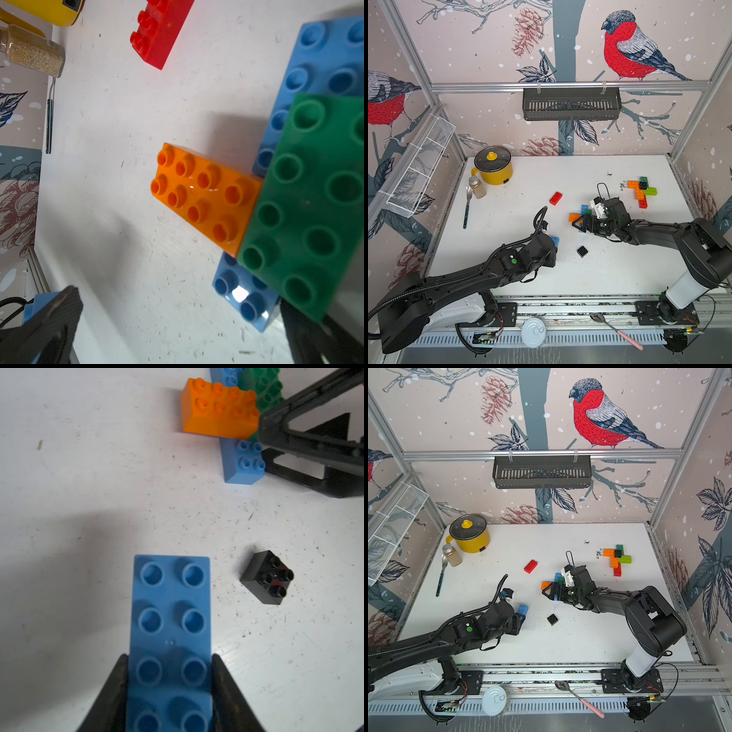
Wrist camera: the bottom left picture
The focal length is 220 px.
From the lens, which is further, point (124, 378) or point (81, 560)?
point (124, 378)

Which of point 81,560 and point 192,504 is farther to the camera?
point 192,504

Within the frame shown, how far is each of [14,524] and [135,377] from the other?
0.523ft

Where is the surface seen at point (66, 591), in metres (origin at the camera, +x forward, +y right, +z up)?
(0.146, -0.080, -0.027)

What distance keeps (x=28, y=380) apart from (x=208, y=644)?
21.4cm

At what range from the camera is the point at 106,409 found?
0.579 feet

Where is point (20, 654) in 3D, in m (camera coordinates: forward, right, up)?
(0.131, -0.100, -0.060)

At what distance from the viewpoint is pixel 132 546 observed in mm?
168

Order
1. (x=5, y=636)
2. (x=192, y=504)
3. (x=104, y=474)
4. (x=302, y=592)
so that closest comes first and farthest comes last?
(x=5, y=636)
(x=104, y=474)
(x=192, y=504)
(x=302, y=592)

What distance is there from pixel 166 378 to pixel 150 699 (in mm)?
241

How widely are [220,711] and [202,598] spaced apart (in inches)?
1.29

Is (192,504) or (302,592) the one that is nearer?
(192,504)

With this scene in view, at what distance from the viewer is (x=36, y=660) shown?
0.441ft

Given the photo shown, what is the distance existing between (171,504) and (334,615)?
19.8 centimetres

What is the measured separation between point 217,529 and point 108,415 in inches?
5.15

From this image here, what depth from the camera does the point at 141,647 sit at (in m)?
0.08

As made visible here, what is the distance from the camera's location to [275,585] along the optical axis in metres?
0.19

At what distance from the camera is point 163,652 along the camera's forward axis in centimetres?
8.0

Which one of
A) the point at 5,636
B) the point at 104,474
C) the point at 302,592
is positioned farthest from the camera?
the point at 302,592

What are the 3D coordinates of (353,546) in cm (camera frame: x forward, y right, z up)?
(26.6, 19.7, 0.5)

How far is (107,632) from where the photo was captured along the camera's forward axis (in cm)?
15.3

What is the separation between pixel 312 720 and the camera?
0.21 m

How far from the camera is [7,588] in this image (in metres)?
0.13
